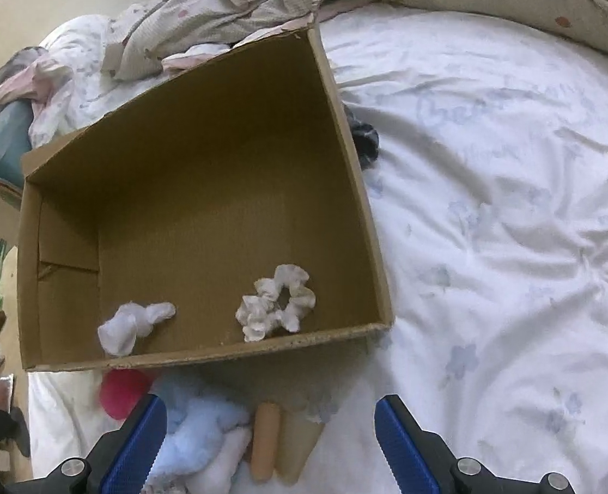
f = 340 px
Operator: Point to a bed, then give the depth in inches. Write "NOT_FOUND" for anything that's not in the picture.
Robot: (x=521, y=218), 8.7 in
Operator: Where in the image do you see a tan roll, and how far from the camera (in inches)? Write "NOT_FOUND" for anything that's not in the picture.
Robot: (x=296, y=445), 7.2 in
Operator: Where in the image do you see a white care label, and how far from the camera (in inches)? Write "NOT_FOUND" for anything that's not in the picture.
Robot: NOT_FOUND
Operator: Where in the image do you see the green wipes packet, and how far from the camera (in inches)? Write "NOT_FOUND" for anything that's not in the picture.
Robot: NOT_FOUND
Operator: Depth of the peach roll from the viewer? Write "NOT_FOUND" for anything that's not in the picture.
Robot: The camera is 7.0 in from the peach roll.
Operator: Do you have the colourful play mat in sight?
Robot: no
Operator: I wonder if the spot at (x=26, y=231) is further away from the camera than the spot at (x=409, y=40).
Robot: no
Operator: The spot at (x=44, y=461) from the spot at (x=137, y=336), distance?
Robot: Straight line: 8.7 in.
